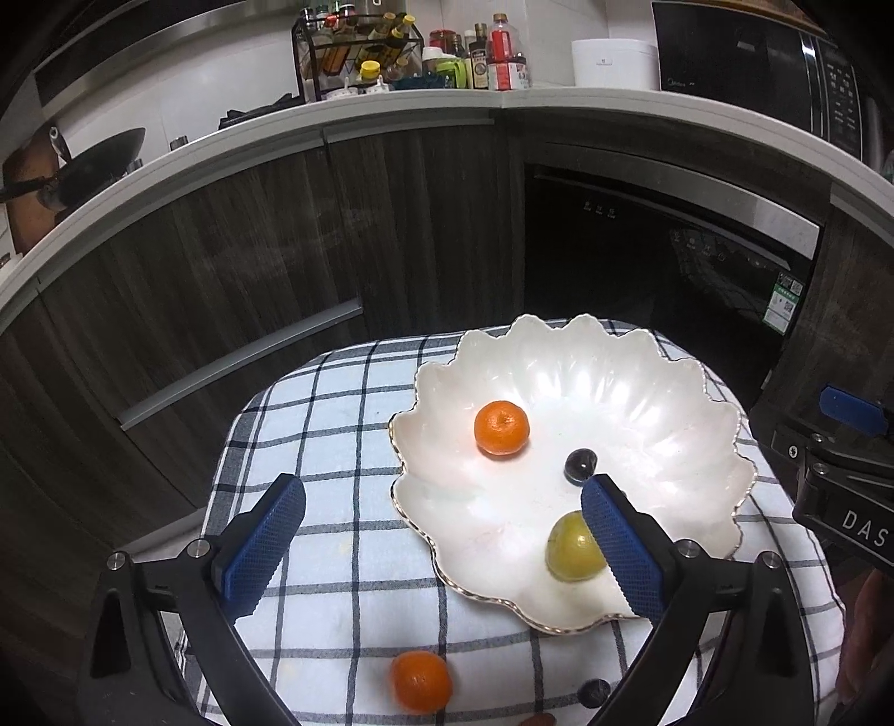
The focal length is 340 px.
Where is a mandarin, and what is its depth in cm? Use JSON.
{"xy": [501, 424], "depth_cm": 27.3}
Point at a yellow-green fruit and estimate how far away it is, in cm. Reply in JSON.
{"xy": [575, 558], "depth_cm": 18.0}
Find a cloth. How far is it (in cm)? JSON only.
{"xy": [355, 593], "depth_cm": 21.2}
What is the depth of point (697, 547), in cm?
6.2
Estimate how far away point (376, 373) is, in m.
0.396
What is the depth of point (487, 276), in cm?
80.3
